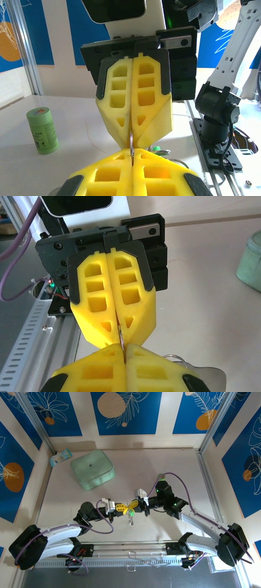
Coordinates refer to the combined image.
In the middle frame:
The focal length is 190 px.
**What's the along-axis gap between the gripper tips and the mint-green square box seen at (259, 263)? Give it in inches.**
Something like 10.7 in.

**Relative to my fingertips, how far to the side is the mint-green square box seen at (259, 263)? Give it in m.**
It comes to 0.259 m to the right.

